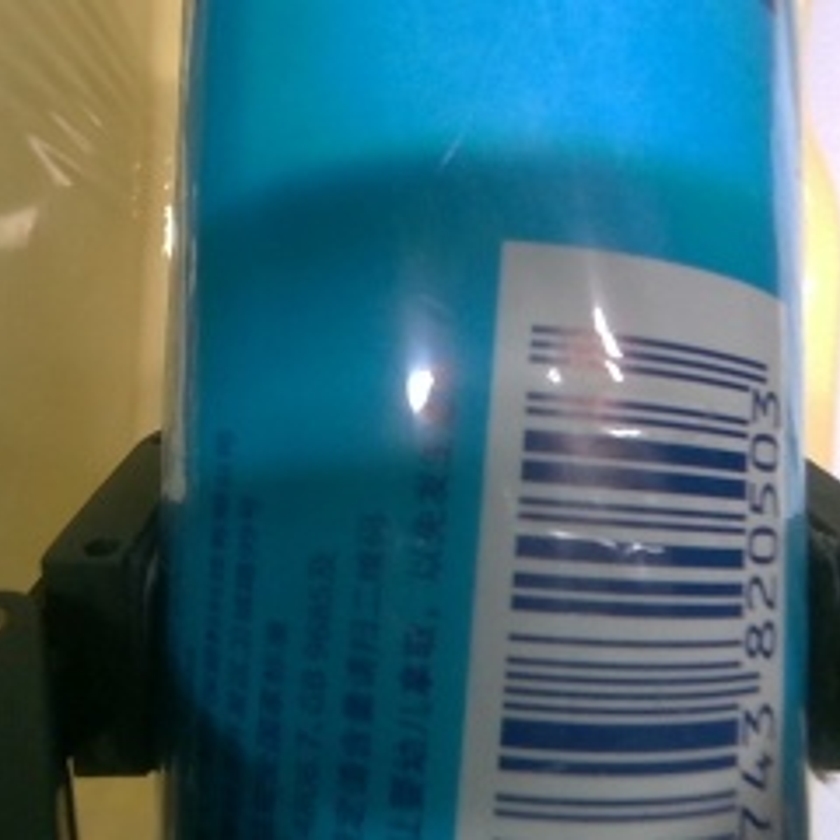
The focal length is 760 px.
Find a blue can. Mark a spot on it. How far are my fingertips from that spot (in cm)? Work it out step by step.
Where the fingertips would meet: pixel (447, 463), depth ≈ 11.2 cm
Blue can: pixel (477, 435), depth ≈ 5.7 cm
Forward = object depth - fingertip depth = 5.7 - 11.2 = -5.5 cm
Right of the fingertips ≈ -0.3 cm
Down from the fingertips ≈ -0.5 cm
Distance = √(forward² + right² + down²) = √((-5.5)² + (-0.3)² + (-0.5)²) = 5.5 cm
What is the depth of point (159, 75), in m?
0.263
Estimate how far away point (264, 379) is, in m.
0.062
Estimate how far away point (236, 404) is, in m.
0.063
